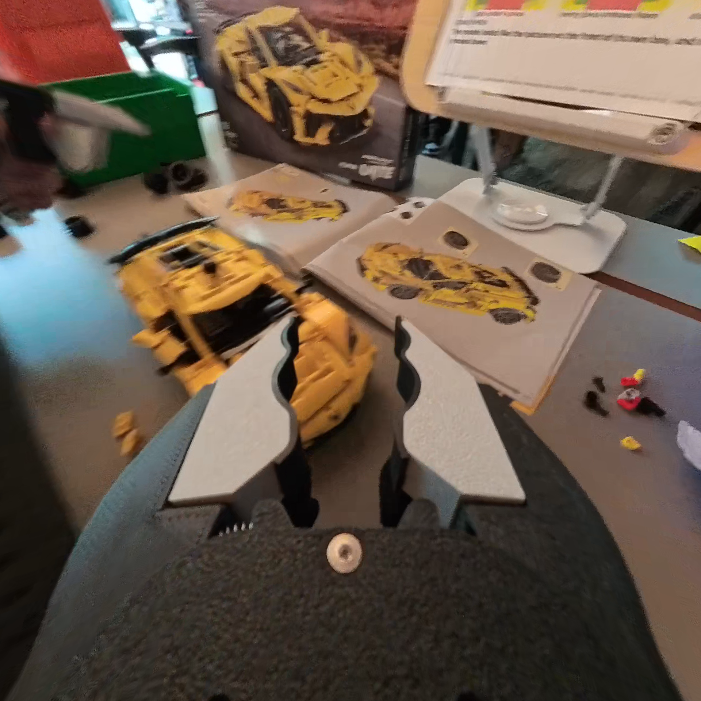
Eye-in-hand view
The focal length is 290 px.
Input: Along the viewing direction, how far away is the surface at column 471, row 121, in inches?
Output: 11.9 inches.
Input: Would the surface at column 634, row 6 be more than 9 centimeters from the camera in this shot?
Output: Yep.
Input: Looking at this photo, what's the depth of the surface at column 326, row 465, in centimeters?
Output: 20.6 centimeters.
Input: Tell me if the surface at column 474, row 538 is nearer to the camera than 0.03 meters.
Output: Nope.
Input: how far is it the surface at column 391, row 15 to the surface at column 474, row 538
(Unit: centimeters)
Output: 49.8 centimeters.
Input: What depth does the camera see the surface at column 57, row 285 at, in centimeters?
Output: 33.7 centimeters.
